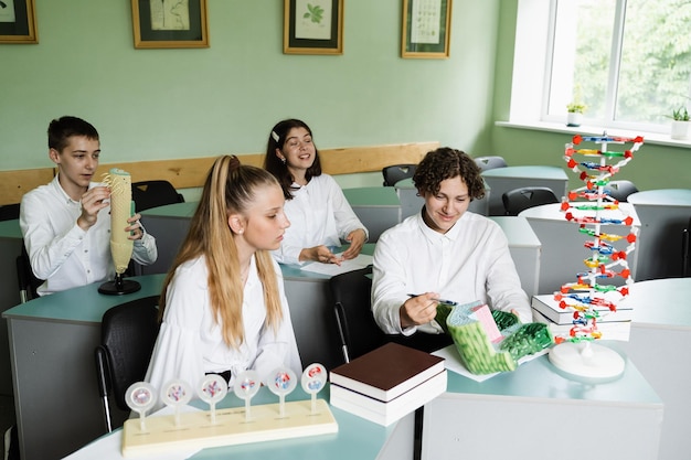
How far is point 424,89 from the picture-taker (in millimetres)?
5871

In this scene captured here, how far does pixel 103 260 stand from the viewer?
261cm

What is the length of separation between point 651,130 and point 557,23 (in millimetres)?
1520

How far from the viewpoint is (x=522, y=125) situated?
596 centimetres

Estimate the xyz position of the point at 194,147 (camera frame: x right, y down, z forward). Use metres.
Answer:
(-1.12, -0.62, 4.71)

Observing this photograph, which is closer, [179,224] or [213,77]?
[179,224]

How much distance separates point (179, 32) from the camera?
4469 mm

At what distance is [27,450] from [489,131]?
5.24 m

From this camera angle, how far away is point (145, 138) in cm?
448

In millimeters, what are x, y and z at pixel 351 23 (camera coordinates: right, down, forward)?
(51, -1726, 5281)

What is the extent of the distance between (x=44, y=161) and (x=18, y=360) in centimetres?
230

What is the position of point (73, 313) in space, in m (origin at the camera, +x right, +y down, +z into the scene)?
(-0.93, 0.29, 2.15)

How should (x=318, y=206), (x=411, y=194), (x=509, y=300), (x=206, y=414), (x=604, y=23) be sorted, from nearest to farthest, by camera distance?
(x=206, y=414) < (x=509, y=300) < (x=318, y=206) < (x=411, y=194) < (x=604, y=23)

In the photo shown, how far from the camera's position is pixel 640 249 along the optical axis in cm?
371

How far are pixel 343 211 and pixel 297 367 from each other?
140 cm

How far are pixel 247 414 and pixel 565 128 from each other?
491 centimetres

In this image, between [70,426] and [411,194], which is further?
[411,194]

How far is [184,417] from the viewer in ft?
4.42

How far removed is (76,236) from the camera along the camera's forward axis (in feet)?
7.57

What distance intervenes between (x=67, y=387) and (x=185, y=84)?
287 centimetres

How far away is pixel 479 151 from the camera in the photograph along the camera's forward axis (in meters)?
6.44

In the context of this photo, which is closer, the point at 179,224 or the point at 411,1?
the point at 179,224

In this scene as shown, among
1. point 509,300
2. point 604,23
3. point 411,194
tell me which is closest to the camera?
point 509,300
